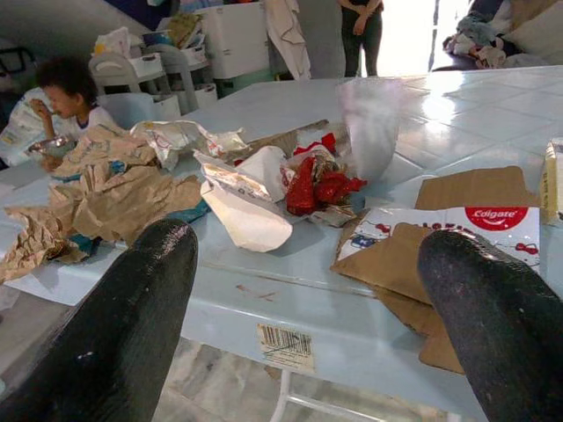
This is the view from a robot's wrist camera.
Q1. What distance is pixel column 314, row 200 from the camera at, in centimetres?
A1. Roughly 27.7 cm.

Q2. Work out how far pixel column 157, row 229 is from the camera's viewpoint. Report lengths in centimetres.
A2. I'd say 9.1 cm.

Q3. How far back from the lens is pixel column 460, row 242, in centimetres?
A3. About 9.0 cm from the camera.

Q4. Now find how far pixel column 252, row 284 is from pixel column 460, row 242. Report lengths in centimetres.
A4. Roughly 15.7 cm.

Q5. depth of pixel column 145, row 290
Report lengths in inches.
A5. 2.6 in, roughly.

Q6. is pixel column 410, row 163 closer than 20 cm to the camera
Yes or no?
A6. No.

